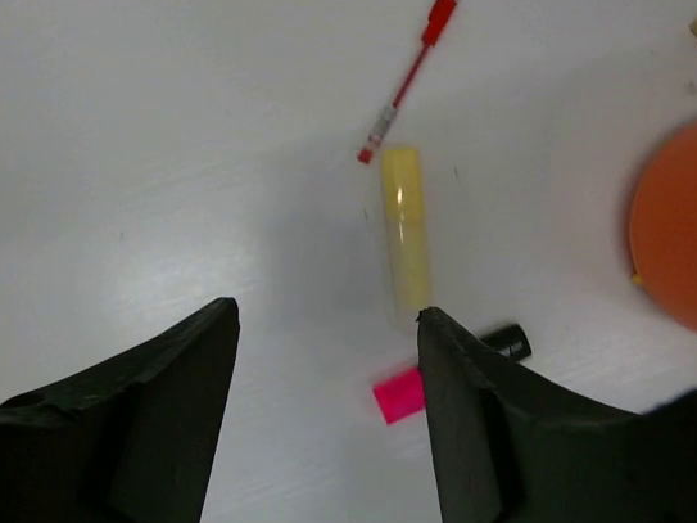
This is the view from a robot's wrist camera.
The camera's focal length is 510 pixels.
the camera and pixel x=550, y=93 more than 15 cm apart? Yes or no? Yes
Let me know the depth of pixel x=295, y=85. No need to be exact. 31 cm
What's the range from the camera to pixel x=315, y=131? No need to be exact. 31 cm
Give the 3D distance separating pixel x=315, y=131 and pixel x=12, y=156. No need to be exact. 18 cm
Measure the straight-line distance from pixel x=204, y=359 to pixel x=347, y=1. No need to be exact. 27 cm
